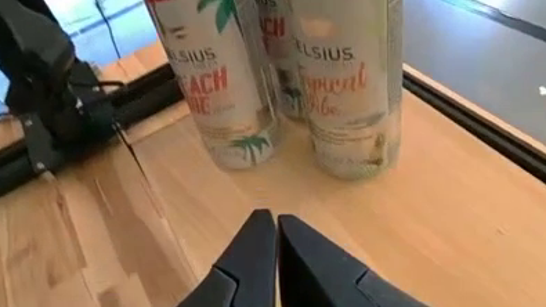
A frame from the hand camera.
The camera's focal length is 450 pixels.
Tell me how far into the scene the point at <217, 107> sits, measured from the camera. roughly 27.0 cm
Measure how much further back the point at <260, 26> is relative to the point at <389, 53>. roughly 5.7 cm
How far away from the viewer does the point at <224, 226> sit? roughly 28.2 cm
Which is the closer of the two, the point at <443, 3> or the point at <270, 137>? the point at <270, 137>
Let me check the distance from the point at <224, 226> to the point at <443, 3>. roughly 223.0 cm
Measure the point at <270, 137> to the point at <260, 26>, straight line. roughly 7.3 cm
